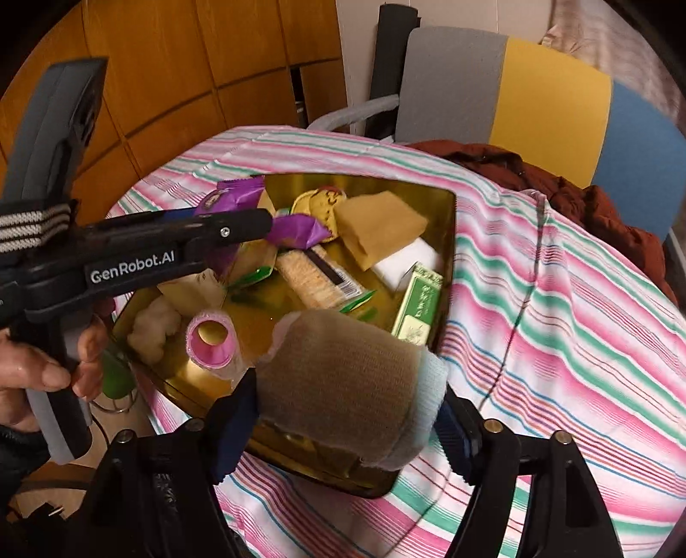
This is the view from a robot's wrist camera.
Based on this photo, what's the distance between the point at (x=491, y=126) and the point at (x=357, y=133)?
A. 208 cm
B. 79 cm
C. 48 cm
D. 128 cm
B.
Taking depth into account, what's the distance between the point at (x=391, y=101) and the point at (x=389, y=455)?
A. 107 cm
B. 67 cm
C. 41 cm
A.
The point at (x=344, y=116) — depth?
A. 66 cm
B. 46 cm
A.
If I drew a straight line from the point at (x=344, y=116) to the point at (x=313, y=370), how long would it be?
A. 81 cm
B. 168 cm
A.
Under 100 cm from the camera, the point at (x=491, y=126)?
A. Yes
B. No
A.
